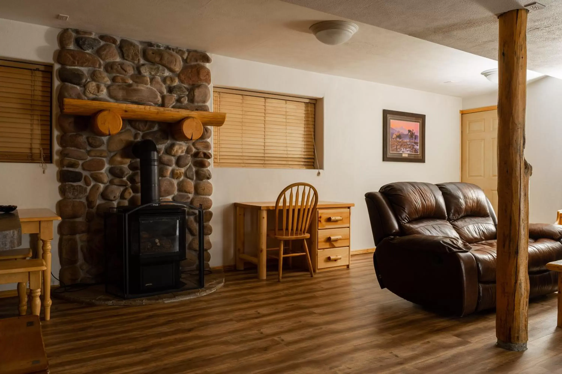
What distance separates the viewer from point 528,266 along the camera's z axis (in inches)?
131

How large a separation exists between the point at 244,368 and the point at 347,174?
3681 mm

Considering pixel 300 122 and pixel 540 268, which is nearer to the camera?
pixel 540 268

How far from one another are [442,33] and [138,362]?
2743 millimetres

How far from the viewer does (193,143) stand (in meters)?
4.36

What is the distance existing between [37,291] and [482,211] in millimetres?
3849

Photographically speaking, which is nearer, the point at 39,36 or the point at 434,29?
the point at 434,29

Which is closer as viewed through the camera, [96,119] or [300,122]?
[96,119]

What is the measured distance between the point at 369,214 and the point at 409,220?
349 mm

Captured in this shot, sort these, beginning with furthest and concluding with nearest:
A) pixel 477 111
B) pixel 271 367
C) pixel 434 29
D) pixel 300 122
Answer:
pixel 477 111 > pixel 300 122 > pixel 434 29 > pixel 271 367

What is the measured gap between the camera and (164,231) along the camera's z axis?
356 centimetres

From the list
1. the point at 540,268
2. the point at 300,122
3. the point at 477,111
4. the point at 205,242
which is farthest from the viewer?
the point at 477,111

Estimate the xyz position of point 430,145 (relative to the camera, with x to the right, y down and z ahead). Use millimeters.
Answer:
(2227, -623, 6445)

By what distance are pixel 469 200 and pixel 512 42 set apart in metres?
1.99

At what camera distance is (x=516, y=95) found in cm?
250

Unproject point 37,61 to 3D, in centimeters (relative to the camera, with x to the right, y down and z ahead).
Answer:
(-208, -107, 367)

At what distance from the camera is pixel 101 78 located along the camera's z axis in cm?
388

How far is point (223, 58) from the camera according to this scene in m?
4.59

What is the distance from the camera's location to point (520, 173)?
253 cm

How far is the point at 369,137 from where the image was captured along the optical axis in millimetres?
5766

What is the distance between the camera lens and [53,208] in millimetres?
3760

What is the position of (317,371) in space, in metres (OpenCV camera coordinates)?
(0.19, 0.94, 2.20)

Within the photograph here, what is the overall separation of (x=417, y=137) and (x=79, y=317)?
4992mm
